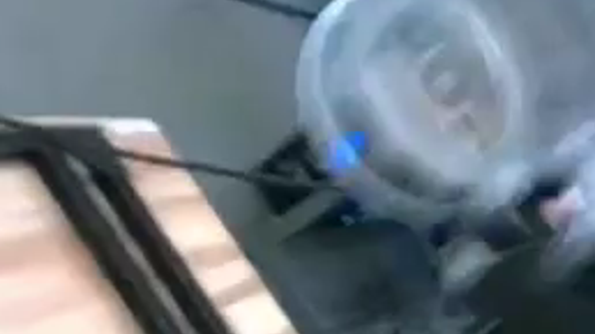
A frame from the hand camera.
quick check: the surface at (155, 178) or the surface at (144, 100) closer to cam?
Answer:
The surface at (155, 178)
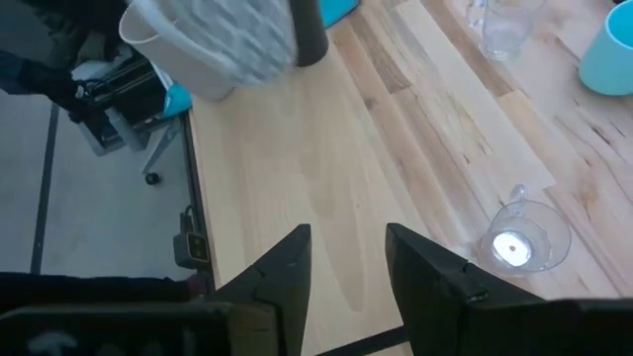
quick check: the surface at (585, 167) or the surface at (301, 265) closer to cam?
Answer:
The surface at (301, 265)
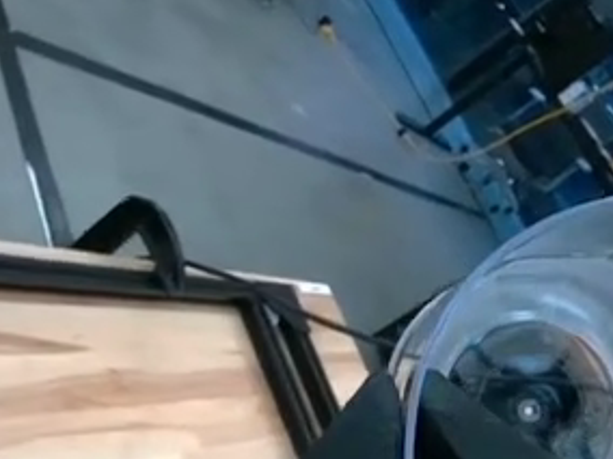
quick check: the surface at (475, 235) or the surface at (156, 240) closer to cam?
Answer:
The surface at (156, 240)
